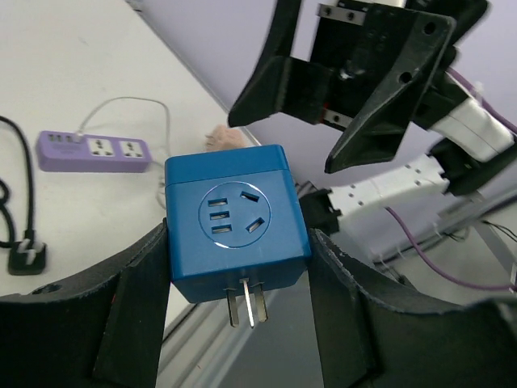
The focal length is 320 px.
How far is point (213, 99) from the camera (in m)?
0.832
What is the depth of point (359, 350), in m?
0.075
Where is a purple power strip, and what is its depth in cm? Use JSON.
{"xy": [63, 153], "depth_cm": 43.3}
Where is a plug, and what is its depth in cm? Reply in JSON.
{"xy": [239, 240], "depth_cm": 13.0}
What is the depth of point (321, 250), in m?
0.120
